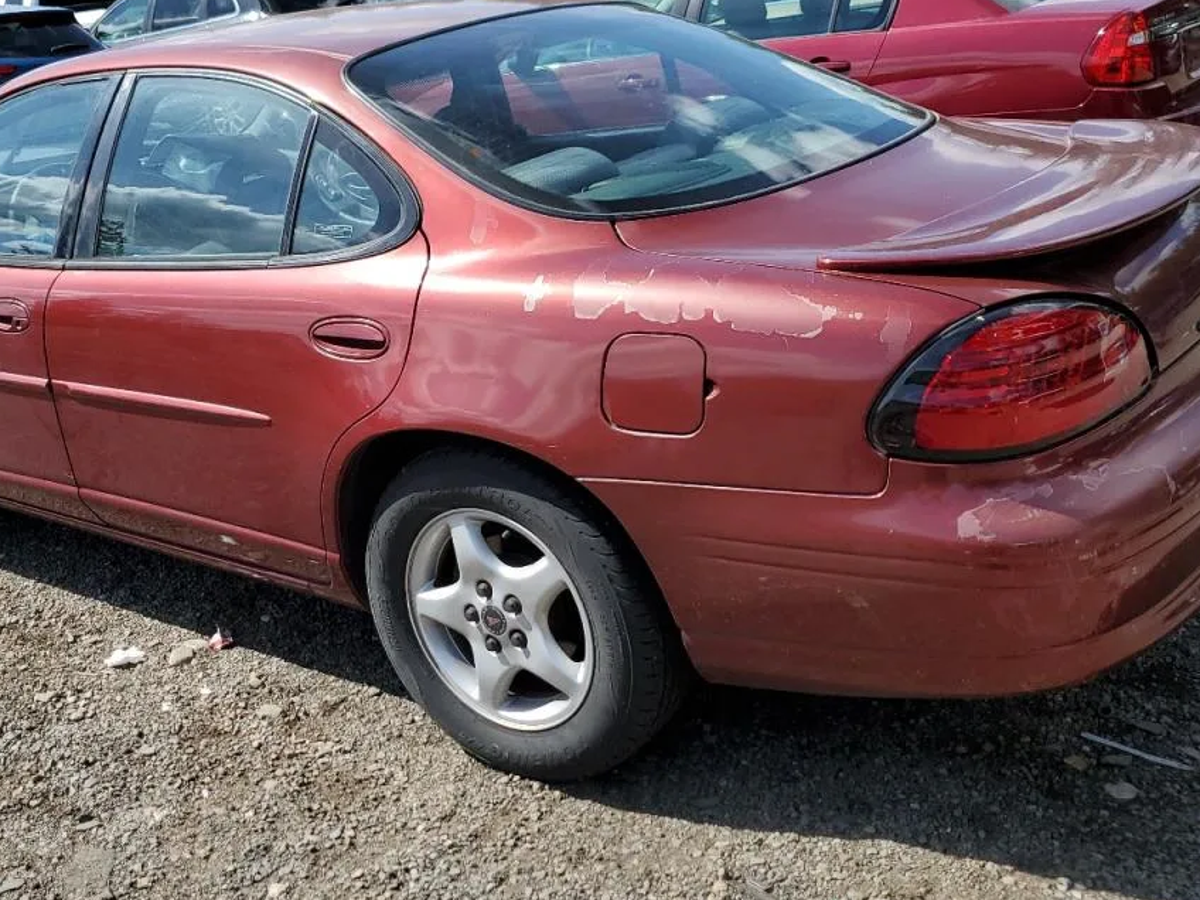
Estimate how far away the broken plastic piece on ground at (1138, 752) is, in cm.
277.3
